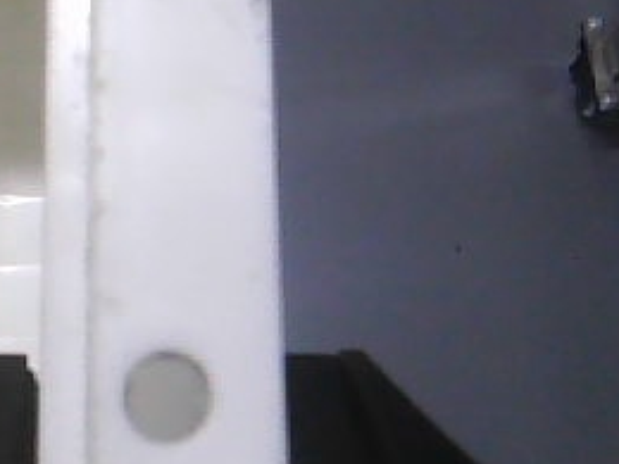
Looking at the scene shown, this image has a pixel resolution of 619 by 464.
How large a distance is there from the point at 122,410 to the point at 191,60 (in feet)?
0.09

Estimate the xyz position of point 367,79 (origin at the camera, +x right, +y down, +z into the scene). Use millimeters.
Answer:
(62, -162, 1264)

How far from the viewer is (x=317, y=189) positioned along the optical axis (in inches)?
48.26

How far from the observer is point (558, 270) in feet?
4.04

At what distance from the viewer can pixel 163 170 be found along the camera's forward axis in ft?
0.29

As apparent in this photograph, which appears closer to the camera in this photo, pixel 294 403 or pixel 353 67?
pixel 294 403

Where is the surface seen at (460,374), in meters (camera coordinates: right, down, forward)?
(0.142, 0.136, 1.191)

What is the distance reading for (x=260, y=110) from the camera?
0.297 ft

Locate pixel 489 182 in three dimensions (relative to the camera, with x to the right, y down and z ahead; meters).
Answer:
(0.181, -0.053, 1.248)

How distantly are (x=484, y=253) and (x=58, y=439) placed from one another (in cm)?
115.6

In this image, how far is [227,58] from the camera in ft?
0.30

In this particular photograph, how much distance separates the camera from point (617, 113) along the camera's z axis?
3.981 feet

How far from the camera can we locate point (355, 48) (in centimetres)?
127.1

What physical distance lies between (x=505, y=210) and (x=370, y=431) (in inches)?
45.68

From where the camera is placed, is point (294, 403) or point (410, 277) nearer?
point (294, 403)

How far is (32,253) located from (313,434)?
214 mm

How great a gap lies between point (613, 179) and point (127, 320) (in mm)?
1224

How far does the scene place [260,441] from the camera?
8.1cm

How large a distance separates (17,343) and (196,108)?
8.46 inches

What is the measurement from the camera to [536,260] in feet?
4.04
